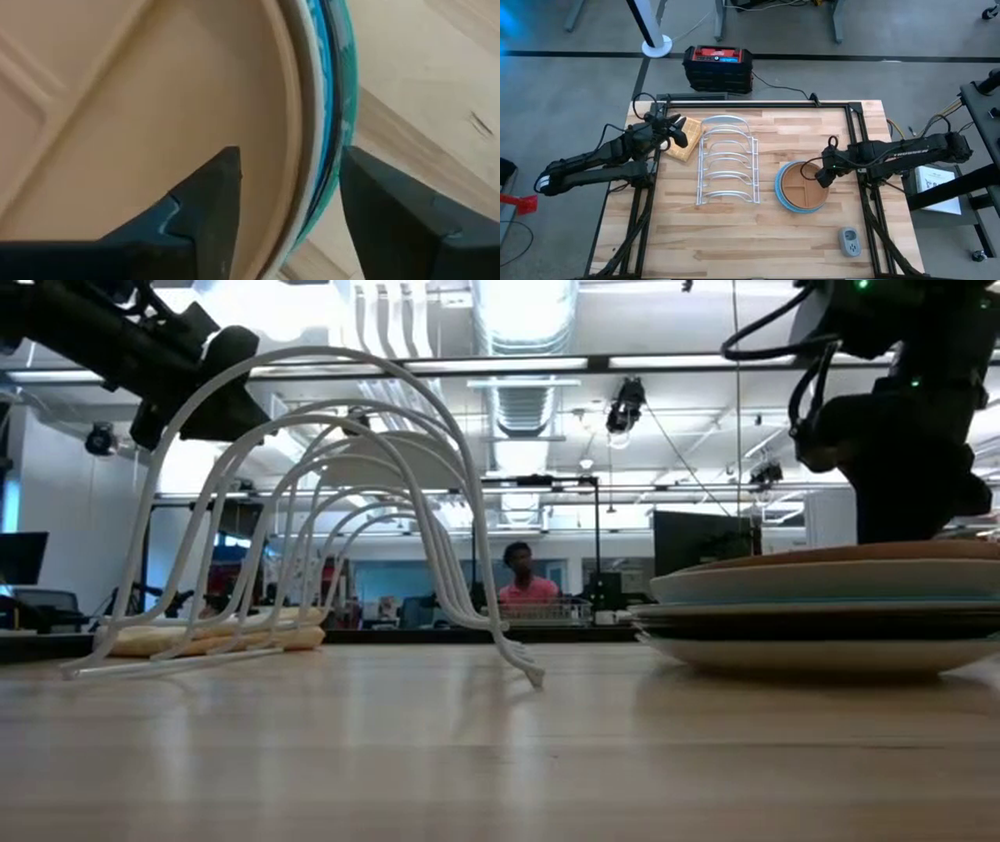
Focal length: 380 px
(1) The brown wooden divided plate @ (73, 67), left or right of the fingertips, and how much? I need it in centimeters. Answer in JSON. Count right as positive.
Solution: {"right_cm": -10}
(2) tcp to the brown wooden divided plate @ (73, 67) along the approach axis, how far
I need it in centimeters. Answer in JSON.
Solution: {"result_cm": 8}
